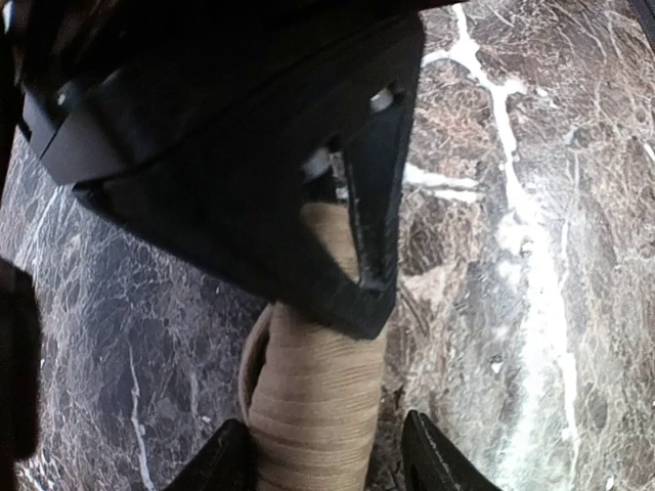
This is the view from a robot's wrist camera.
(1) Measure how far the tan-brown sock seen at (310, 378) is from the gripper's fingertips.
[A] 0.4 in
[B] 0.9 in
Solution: B
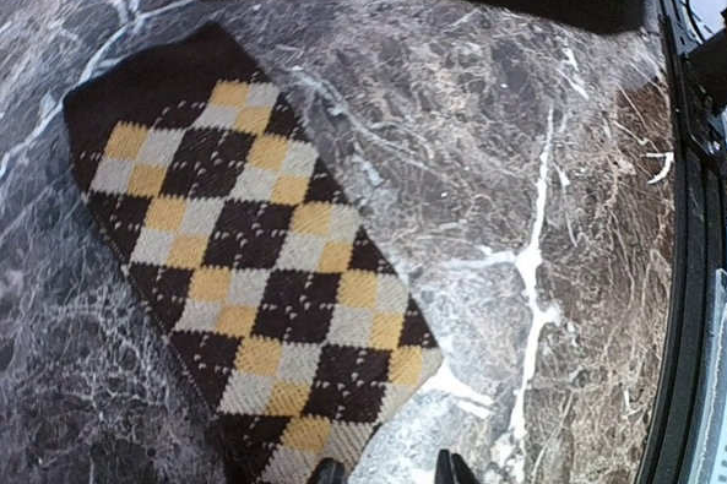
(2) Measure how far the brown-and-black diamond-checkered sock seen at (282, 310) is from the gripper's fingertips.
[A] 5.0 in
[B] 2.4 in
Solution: B
